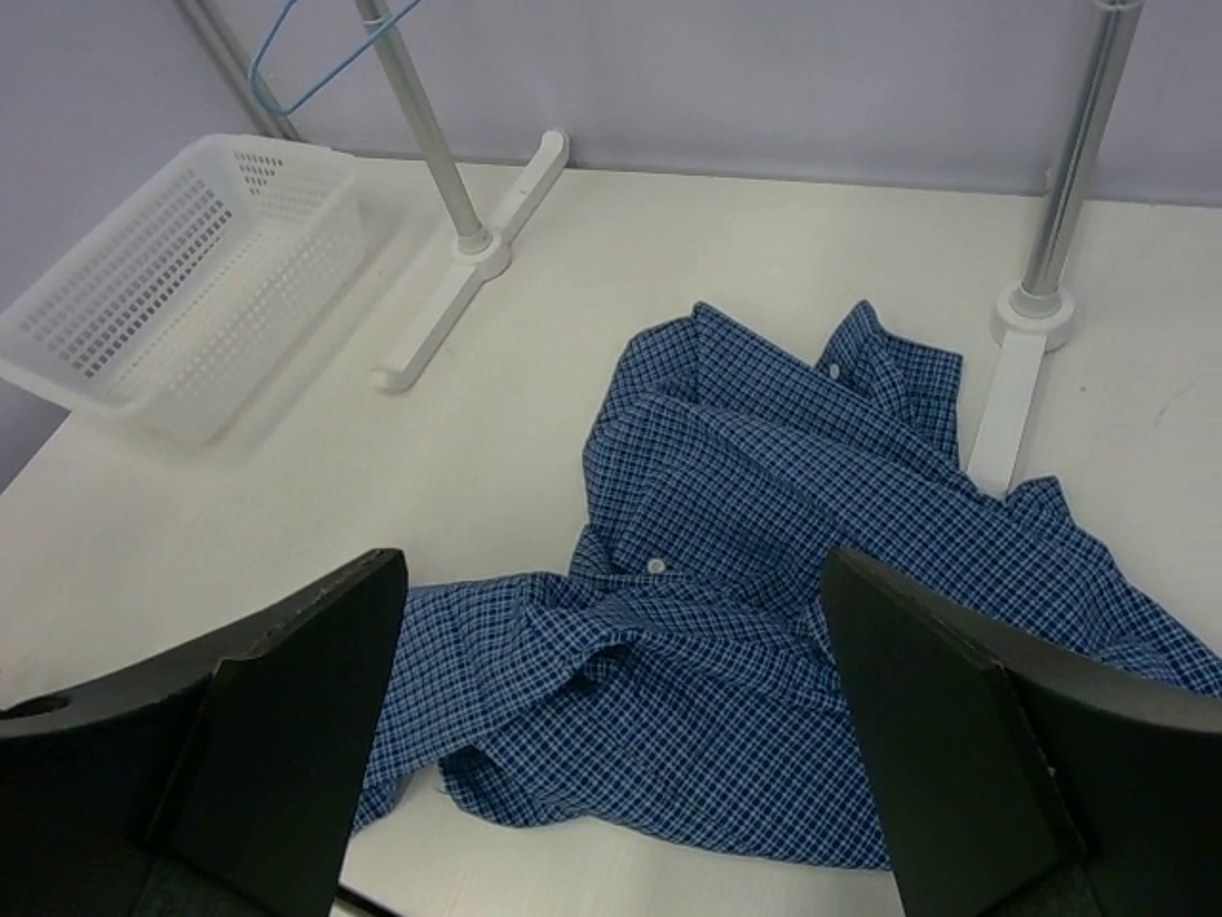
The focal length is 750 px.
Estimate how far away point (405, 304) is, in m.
0.768
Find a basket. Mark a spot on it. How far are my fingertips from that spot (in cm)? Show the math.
Where the fingertips would meet: pixel (609, 564), depth ≈ 14.9 cm
Basket: pixel (163, 319), depth ≈ 83.8 cm
Forward = object depth − fingertip depth = 83.8 − 14.9 = 68.9 cm
Right of the fingertips ≈ -51.4 cm
Down from the fingertips ≈ -18.5 cm
Total distance = √(forward² + right² + down²) = √(68.9² + (-51.4)² + (-18.5)²) = 87.9 cm
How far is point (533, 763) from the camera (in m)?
0.399
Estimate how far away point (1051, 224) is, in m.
0.500
